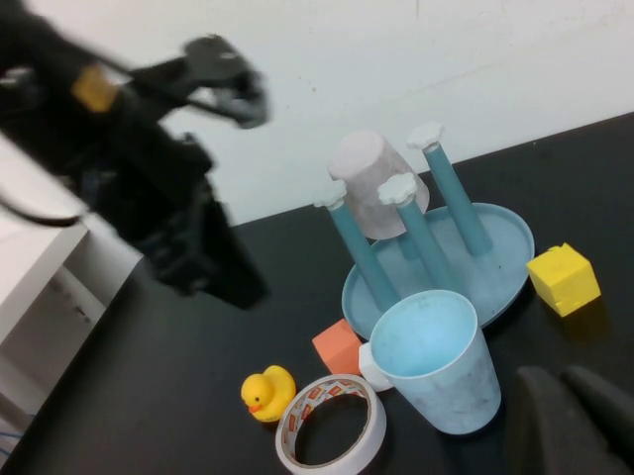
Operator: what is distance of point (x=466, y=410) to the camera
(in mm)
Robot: Point (x=466, y=410) sits about 392 millimeters away.
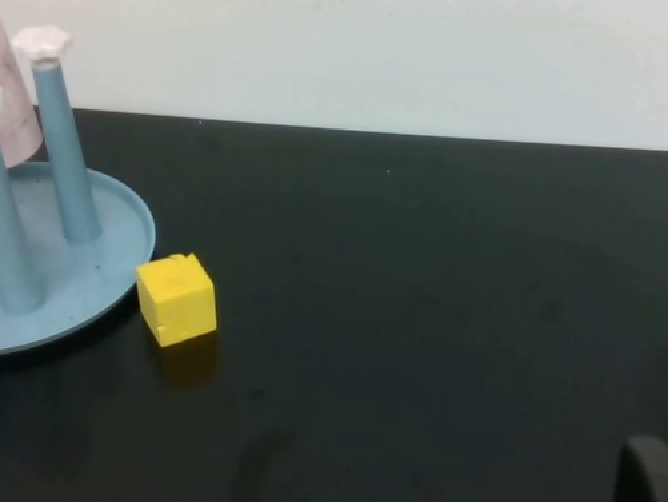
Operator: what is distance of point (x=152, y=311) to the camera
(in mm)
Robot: Point (x=152, y=311) sits about 440 millimeters away.
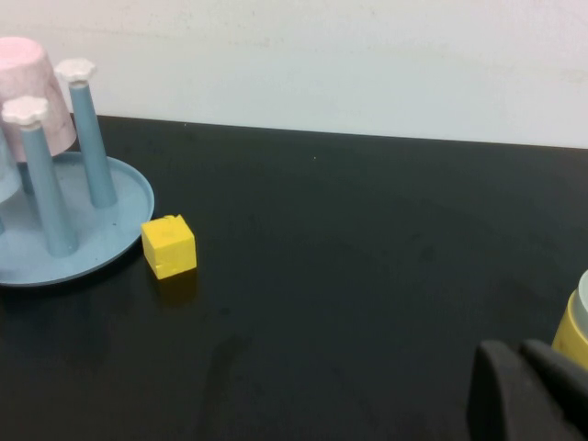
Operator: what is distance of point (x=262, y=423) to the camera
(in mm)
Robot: Point (x=262, y=423) sits about 360 millimeters away.
